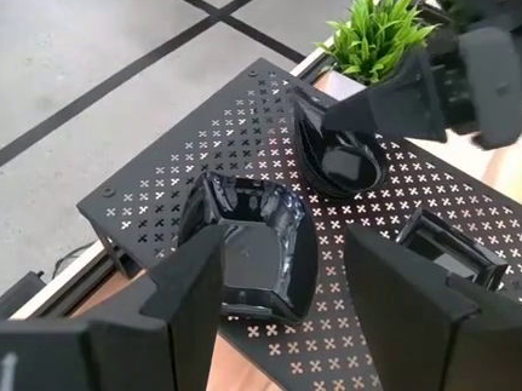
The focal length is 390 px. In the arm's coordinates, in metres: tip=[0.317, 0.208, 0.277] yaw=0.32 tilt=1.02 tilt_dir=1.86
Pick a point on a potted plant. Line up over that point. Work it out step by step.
Potted plant: pixel (386, 27)
Spot straight below the gripper: (257, 369)
Error right in the image ~ 0.138 m
Error up in the image ~ 0.328 m
Image right, in the arm's axes = (cos(yaw), sin(yaw)) = (cos(0.32), sin(0.32)) = (0.949, 0.315)
Image up, in the arm's axes = (-sin(yaw), cos(yaw)) = (-0.315, 0.949)
Move = error right * image right + error up * image up = 0.138 * (0.949, 0.315) + 0.328 * (-0.315, 0.949) = (0.028, 0.355) m
New position = tip + move = (0.317, 0.208) + (0.028, 0.355) = (0.345, 0.563) m
Length of the move = sqrt(0.028**2 + 0.355**2) = 0.356 m
Lined up before the move (within 0.02 m)? 0.356 >= 0.02, so no
